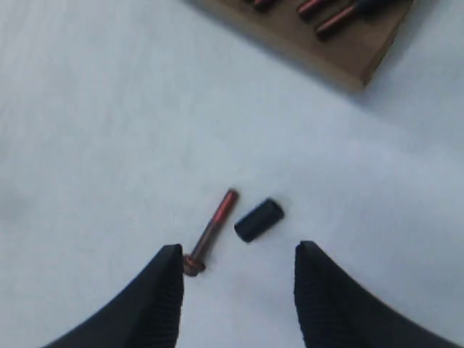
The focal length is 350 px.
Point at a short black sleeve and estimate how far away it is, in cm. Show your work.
Location: (259, 220)
Endpoints: (238, 236), (279, 205)
Apparent span = sqrt((279 - 238)**2 + (236 - 205)**2) = 51 px
Real span ~ 3.8 cm
Depth = focal length * real span / apparent span = 350 * 3.8 / 51 = 26.1 cm
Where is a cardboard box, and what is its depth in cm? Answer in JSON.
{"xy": [341, 54], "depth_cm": 23.8}
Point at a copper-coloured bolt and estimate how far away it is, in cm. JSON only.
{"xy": [212, 230], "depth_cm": 26.9}
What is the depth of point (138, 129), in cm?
27.9
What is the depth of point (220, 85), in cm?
26.0
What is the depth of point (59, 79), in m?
0.288
